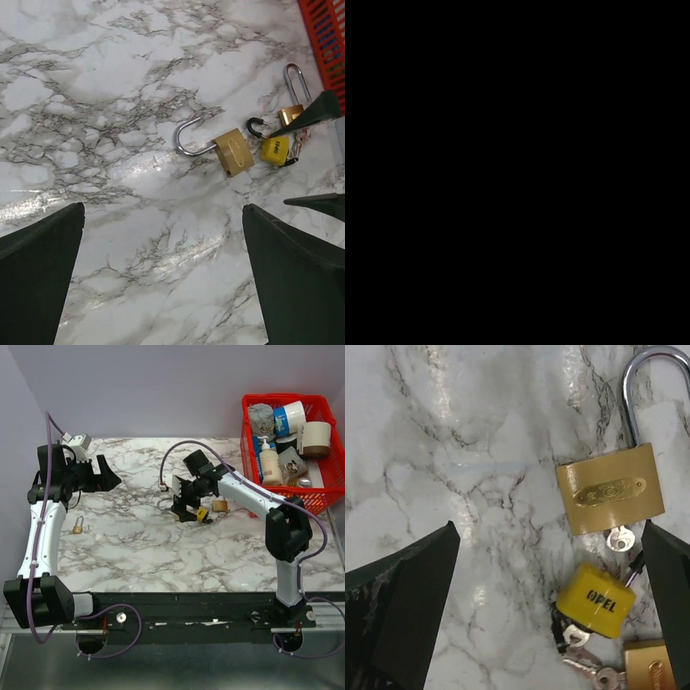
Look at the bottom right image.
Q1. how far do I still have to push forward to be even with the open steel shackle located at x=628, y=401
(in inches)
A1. Roughly 4.2 in ahead of the tips.

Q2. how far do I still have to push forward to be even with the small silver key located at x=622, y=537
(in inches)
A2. Roughly 1.8 in ahead of the tips.

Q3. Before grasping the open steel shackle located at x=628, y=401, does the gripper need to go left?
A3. No.

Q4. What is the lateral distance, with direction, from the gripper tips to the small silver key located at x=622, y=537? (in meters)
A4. About 0.049 m right, I think.

